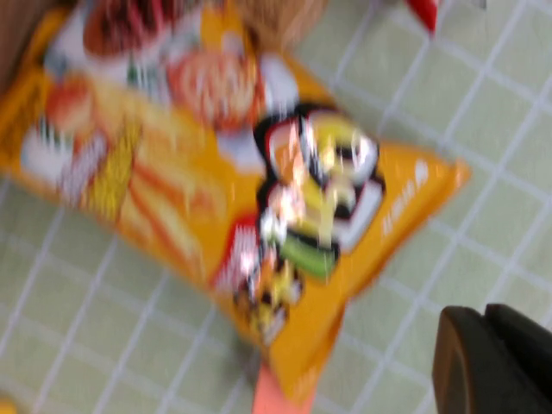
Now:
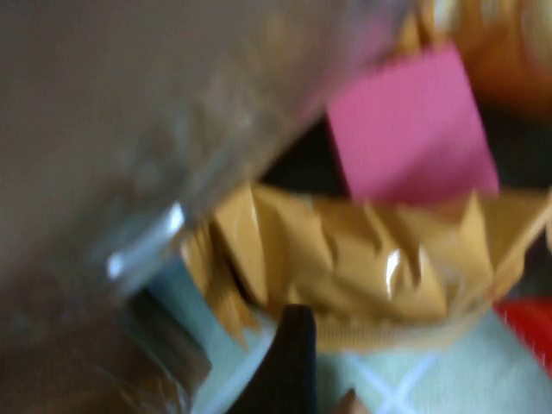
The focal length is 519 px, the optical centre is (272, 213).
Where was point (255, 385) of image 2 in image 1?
on the gripper
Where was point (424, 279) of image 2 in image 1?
out of view
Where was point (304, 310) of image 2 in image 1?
on the gripper
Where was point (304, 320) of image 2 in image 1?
on the gripper
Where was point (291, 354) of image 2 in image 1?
on the gripper
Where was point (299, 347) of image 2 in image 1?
on the gripper
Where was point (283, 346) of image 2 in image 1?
on the gripper
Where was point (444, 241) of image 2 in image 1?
out of view
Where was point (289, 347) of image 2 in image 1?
on the gripper
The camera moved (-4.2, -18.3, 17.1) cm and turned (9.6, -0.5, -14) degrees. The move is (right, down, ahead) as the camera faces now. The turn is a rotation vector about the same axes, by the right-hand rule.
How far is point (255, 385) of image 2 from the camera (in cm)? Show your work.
Same point in image 1: it moves with the camera, so can't triangulate
Estimated depth ≈ 7.9 cm
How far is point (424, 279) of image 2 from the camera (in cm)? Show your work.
Same point in image 1: out of view, so can't triangulate
Estimated depth ≈ 13.0 cm
